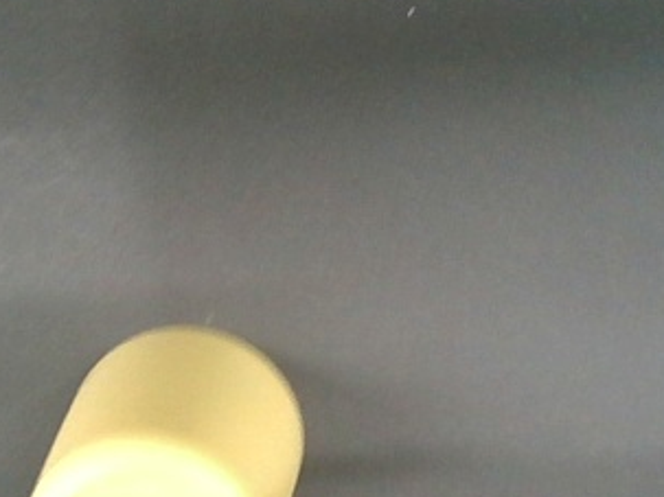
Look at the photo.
Question: I need to know if the spot at pixel [461, 318] is closer than 8 in to the camera.
Answer: nope

Question: How far back from the lens is the spot at pixel [647, 290]? I need it in inches. Leave out the unit.
Answer: 10.7

Question: Given 20 in, is the spot at pixel [196, 193] nearer the camera than that?
Answer: yep

Question: camera to the spot at pixel [143, 417] distance pls
I need it in inches. Leave out the unit.
Answer: 7.7

Question: If you measured straight from the spot at pixel [570, 329] to the spot at pixel [143, 417] with a ruler, what would you get? I need it in inches. Leave out the unit.
Answer: 5.6

Question: What's the range from the camera to the spot at pixel [60, 311]? I need it in inches. Leave out the unit.
Answer: 10.3

